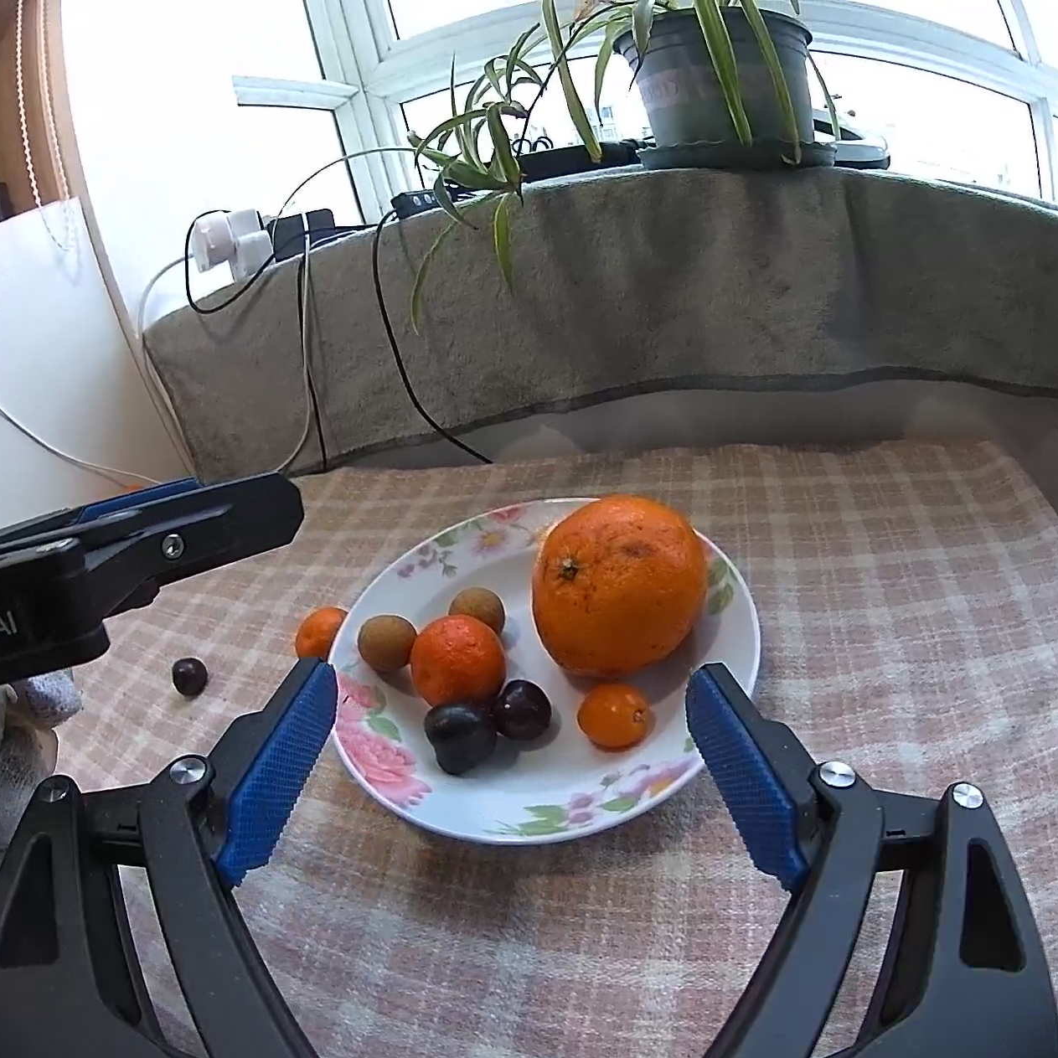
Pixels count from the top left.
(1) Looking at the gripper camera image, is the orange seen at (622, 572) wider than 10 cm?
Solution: No.
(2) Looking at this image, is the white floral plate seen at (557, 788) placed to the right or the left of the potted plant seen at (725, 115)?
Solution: Left.
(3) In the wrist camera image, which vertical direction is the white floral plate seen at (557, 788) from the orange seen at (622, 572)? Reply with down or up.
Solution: Down.
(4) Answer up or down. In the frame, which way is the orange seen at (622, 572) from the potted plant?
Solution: Down.
